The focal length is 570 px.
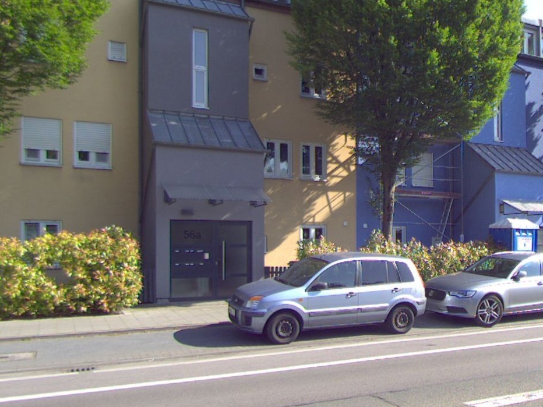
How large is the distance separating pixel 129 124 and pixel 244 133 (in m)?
3.49

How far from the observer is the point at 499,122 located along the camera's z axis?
2118cm

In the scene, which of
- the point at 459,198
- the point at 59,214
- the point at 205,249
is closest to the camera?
the point at 205,249

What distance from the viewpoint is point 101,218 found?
1746cm

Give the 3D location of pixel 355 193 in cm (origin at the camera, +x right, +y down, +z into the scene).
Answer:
(297, -36, 2018)

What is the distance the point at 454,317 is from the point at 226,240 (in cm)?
662

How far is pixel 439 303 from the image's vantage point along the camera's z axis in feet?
39.5

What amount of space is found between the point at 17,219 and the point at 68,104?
3.32 m

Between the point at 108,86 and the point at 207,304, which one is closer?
the point at 207,304

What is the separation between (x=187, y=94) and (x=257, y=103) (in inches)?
105

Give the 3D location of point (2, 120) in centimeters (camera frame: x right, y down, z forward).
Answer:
(-593, -176, 1432)

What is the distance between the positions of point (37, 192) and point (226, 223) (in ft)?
17.1

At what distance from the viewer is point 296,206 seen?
1939 cm

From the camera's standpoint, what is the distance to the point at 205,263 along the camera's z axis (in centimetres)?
1581

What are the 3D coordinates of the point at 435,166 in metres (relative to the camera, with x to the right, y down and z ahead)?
(6.27, -1.39, 21.39)

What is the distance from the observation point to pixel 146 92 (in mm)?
16995

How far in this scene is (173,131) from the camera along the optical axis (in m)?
16.1

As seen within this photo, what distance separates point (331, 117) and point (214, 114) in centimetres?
439

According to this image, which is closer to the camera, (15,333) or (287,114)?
(15,333)

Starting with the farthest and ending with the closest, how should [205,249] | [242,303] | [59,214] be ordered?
[59,214] > [205,249] > [242,303]

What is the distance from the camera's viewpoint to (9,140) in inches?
664

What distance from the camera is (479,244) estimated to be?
16.9m

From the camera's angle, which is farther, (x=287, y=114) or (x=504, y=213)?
(x=287, y=114)
